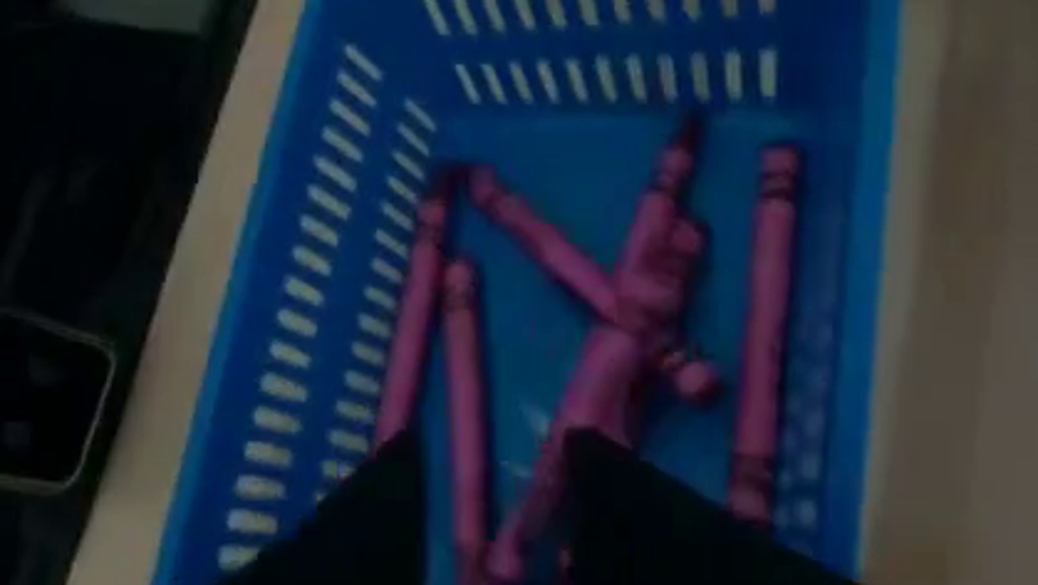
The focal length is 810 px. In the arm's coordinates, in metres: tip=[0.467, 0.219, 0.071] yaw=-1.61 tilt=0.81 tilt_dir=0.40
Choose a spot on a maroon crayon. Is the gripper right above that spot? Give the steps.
Maroon crayon: pixel (595, 400)
Going straight down, the gripper lands at: (615, 513)
Error right in the picture ≈ 0.000 m
Error up in the picture ≈ 0.022 m
Picture right, in the arm's axes = (cos(yaw), sin(yaw)) = (cos(-1.61), sin(-1.61)) = (-0.039, -0.999)
Picture up, in the arm's axes = (-sin(yaw), cos(yaw)) = (0.999, -0.039)
Move = error right × picture right + error up × picture up = 0.000 × (-0.039, -0.999) + 0.022 × (0.999, -0.039) = (0.022, -0.001) m
New position = tip + move = (0.467, 0.219) + (0.022, -0.001) = (0.489, 0.218) m
Length of the move = √(0.022² + (-0.001)²) = 0.022 m
Lined up (within 0.02 m)? 0.022 ≥ 0.02, so no
